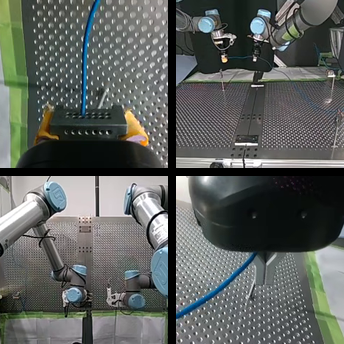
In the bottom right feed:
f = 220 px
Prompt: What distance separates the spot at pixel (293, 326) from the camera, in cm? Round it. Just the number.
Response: 46

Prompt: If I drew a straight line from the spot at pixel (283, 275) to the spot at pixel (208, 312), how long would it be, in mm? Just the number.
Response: 259

